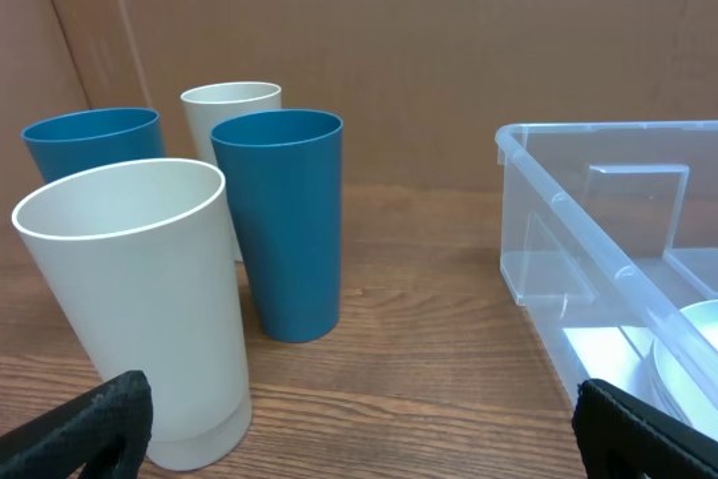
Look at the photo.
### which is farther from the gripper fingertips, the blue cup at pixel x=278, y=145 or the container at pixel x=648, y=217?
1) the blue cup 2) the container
2

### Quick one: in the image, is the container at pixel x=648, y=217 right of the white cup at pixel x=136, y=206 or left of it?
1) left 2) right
2

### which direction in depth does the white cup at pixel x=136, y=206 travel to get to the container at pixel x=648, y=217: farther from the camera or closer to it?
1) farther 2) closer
1

